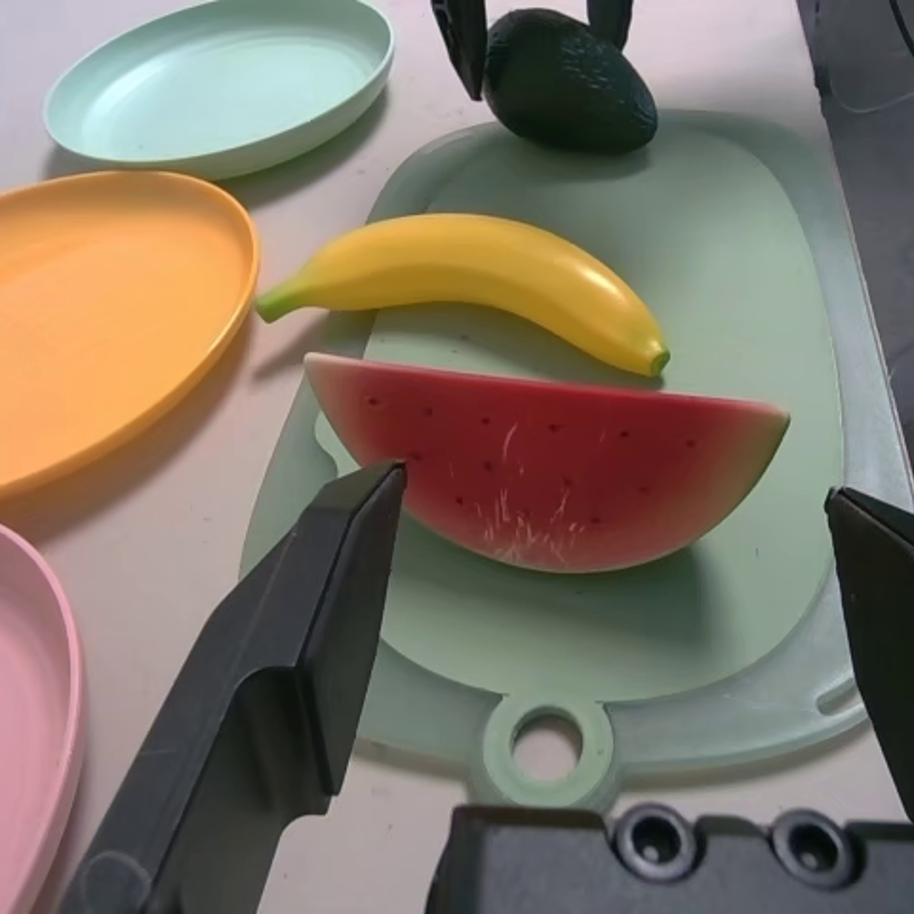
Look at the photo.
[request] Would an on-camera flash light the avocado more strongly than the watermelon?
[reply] No.
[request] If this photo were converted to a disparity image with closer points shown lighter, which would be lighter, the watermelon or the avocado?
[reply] The watermelon.
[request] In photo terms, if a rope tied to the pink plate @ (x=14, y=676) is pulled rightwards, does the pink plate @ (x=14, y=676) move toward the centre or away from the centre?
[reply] Toward the centre.
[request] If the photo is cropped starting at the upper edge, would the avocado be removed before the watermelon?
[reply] Yes.
